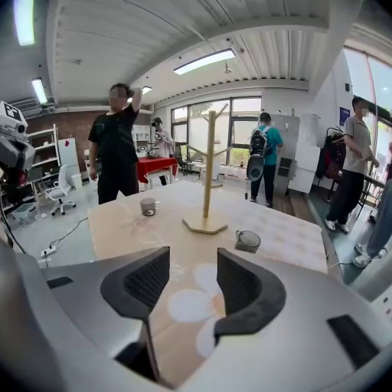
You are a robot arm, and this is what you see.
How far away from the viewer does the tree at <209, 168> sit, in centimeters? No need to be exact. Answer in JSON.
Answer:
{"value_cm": 32}
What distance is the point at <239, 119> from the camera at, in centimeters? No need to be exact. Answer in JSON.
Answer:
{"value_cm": 293}
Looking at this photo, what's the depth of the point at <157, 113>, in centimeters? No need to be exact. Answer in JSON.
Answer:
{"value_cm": 421}
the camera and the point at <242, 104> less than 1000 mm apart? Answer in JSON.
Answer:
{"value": false}
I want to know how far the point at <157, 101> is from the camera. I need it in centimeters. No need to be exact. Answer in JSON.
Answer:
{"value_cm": 380}
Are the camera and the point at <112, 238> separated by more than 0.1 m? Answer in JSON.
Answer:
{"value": true}
